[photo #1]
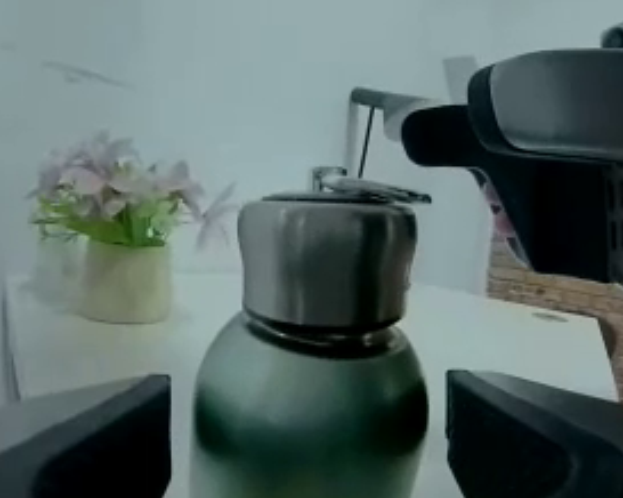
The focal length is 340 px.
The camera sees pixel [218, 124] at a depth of 58.3 centimeters.
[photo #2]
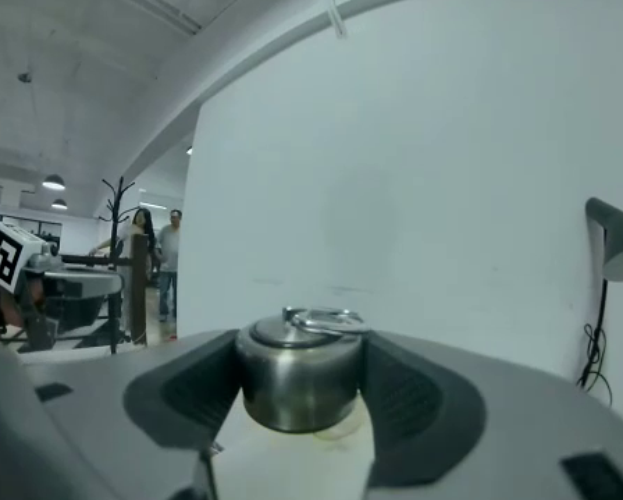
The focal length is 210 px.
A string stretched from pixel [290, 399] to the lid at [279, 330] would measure 3.0 centimeters.
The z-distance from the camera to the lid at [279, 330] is 9.0 centimeters.
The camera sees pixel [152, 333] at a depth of 224.2 centimeters.
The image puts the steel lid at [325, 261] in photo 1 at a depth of 7.6 centimeters.
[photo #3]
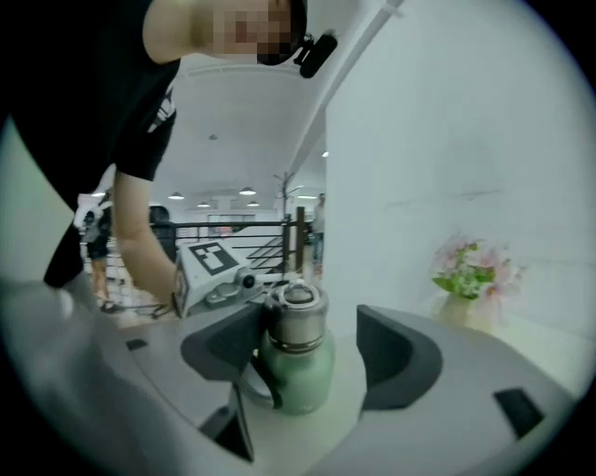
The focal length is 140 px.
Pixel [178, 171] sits 359.9 centimeters from the camera.
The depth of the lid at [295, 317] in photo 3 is 7.5 centimeters.
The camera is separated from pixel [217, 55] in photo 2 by 109.5 centimeters.
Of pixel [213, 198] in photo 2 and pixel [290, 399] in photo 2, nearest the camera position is pixel [290, 399] in photo 2.
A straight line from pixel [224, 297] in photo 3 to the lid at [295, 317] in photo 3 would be 10.5 centimeters long.
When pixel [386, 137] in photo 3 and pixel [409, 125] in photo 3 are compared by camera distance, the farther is pixel [386, 137] in photo 3.
